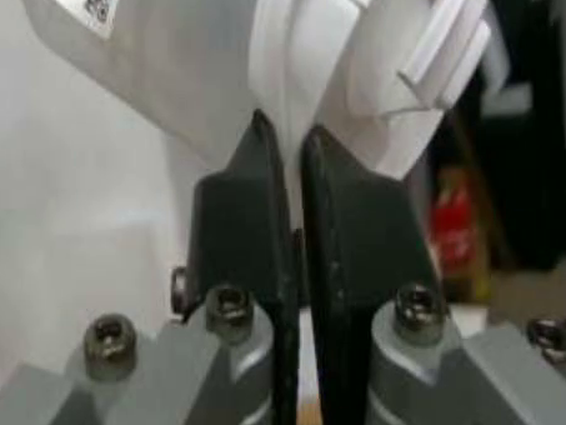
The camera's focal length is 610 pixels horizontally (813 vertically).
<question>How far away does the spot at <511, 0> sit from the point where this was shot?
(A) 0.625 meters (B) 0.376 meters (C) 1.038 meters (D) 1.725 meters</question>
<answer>(C)</answer>
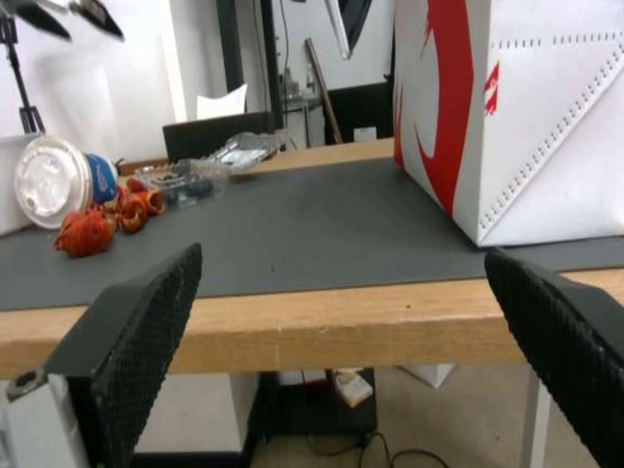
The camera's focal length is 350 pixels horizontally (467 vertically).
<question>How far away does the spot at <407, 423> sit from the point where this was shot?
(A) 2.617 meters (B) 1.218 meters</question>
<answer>(B)</answer>
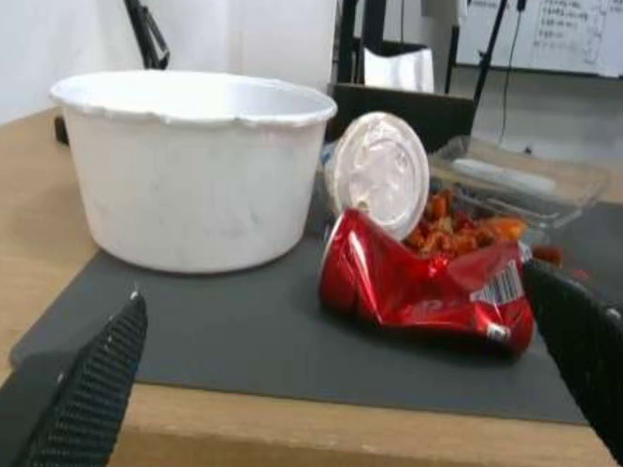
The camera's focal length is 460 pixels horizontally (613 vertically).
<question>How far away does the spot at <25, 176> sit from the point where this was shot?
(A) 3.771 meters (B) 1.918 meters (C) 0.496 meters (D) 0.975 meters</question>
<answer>(C)</answer>
